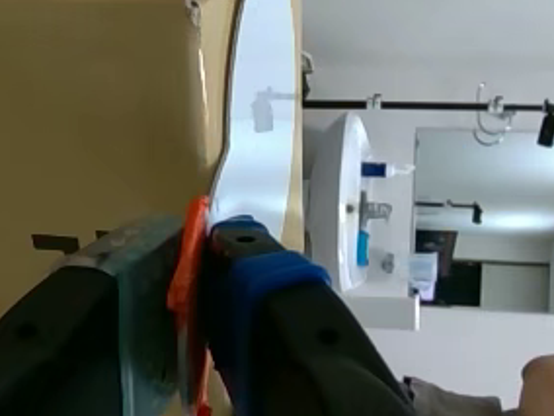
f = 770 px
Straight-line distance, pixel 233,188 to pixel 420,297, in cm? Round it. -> Approx. 259 centimetres
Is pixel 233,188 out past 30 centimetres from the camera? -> No
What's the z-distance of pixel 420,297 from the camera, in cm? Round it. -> Approx. 266 centimetres
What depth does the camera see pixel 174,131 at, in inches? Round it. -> Approx. 5 inches
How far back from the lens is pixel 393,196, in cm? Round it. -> Approx. 256 centimetres
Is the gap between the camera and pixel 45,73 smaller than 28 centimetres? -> Yes
